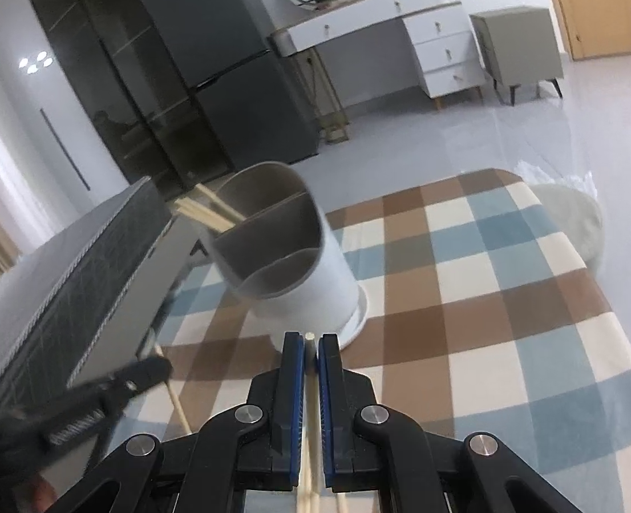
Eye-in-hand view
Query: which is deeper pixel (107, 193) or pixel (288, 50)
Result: Pixel (107, 193)
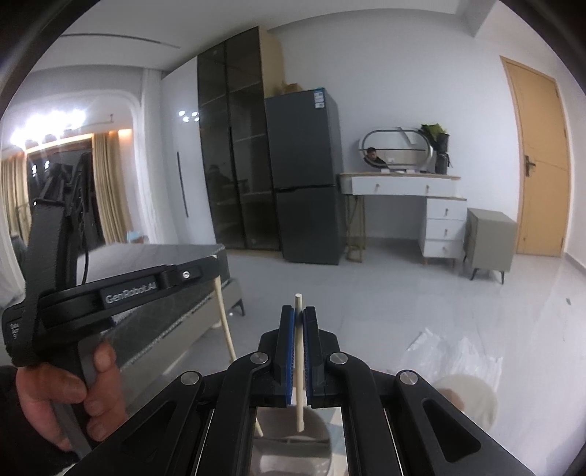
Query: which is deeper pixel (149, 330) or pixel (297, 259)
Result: Pixel (297, 259)
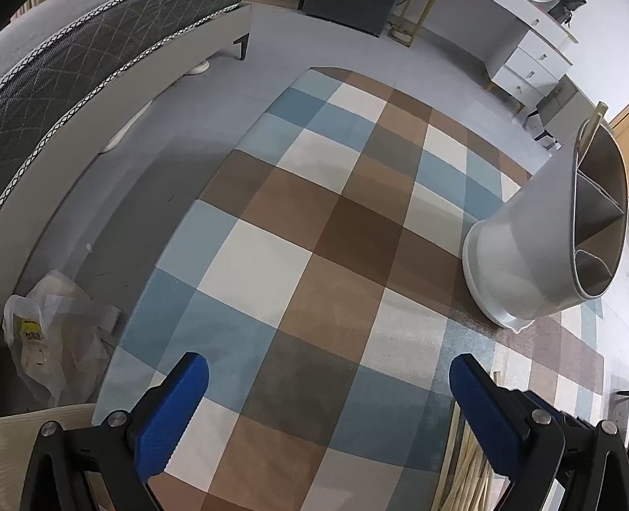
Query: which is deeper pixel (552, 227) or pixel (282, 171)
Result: Pixel (282, 171)
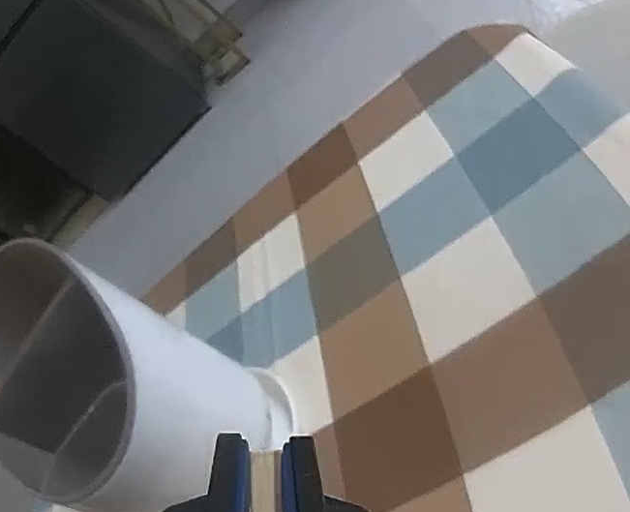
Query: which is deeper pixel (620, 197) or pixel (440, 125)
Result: Pixel (440, 125)
